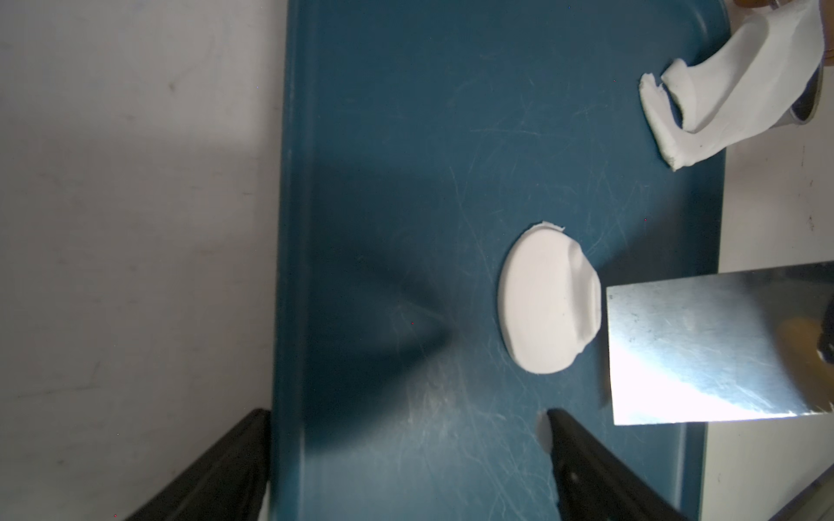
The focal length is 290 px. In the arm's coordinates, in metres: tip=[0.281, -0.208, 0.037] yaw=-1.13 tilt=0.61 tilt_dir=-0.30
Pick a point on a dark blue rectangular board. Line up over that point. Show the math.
Dark blue rectangular board: at (464, 122)
Where the gripper would land: (391, 394)
Error right in the picture ~ 0.032 m
Error up in the picture ~ 0.100 m
Picture right, in the arm's axes = (cos(yaw), sin(yaw)) = (cos(-1.13), sin(-1.13)) = (0.427, -0.904)
Picture up, in the arm's axes = (-sin(yaw), cos(yaw)) = (0.904, 0.427)
Move = error right * picture right + error up * picture up = 0.032 * (0.427, -0.904) + 0.100 * (0.904, 0.427) = (0.104, 0.014) m
Target = tip + move = (0.281, -0.208) + (0.104, 0.014) = (0.385, -0.194) m
Length of the move = sqrt(0.104**2 + 0.014**2) = 0.105 m
Lined up before moving (within 0.02 m)? 0.105 >= 0.02, so no
